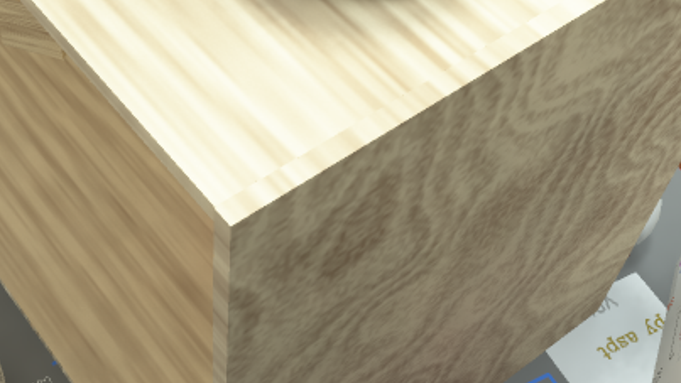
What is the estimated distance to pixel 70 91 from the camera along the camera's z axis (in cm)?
67.2

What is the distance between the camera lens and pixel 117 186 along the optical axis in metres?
0.633

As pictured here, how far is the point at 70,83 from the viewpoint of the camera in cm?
67.7

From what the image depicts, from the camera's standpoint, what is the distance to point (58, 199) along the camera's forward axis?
2.046ft

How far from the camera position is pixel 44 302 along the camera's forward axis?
1.914 ft

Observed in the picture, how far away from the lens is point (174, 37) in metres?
0.301

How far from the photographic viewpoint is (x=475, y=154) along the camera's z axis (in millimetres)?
340

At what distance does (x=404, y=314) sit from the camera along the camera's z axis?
0.402m
